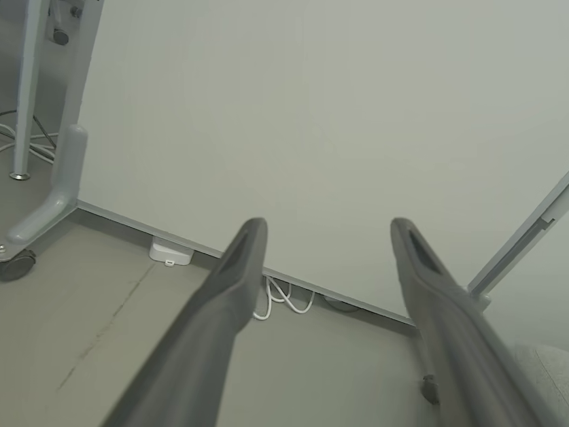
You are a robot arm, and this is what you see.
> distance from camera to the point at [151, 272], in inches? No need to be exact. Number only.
32
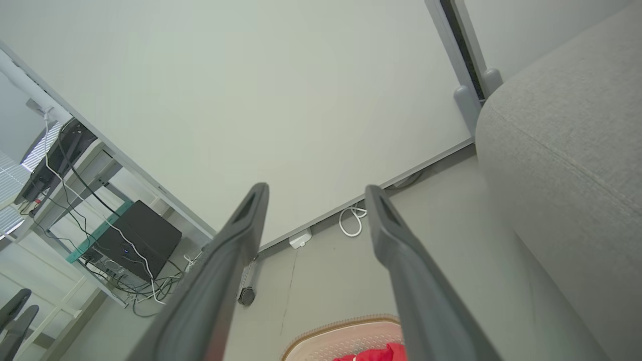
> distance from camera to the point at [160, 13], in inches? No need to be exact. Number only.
23
